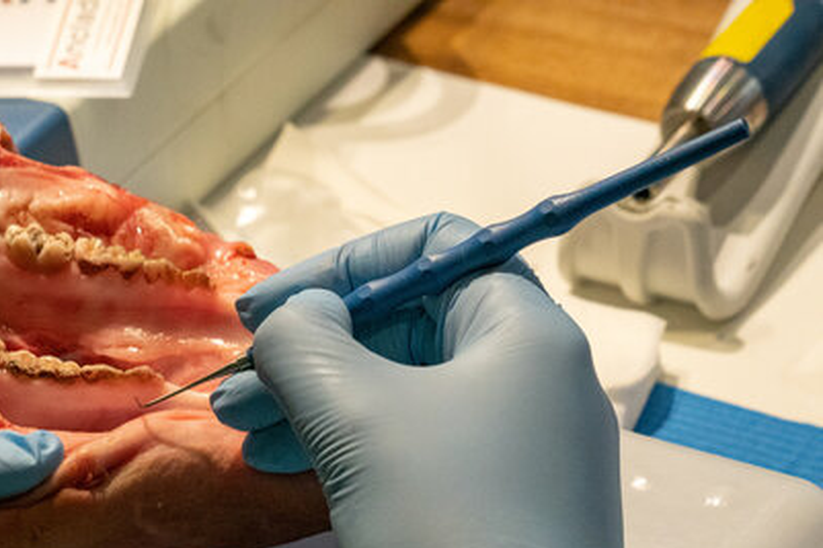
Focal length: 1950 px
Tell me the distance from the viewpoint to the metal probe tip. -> 0.487 m.
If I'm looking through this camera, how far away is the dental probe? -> 0.479 m.
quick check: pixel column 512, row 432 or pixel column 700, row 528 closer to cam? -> Pixel column 512, row 432.
